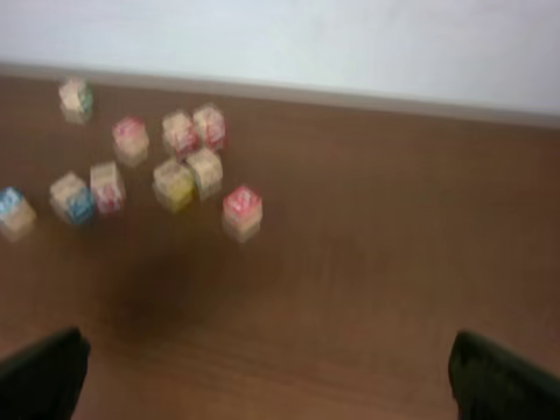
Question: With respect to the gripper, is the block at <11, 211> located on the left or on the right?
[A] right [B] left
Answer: [B] left

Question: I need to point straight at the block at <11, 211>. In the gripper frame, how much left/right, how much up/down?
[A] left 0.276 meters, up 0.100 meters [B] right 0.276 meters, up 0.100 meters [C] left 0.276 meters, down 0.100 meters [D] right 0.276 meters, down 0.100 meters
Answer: [C] left 0.276 meters, down 0.100 meters

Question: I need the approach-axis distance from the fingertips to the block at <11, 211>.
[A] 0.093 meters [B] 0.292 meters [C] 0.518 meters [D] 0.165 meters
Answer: [B] 0.292 meters

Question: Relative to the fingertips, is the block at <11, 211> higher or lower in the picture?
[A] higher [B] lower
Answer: [A] higher

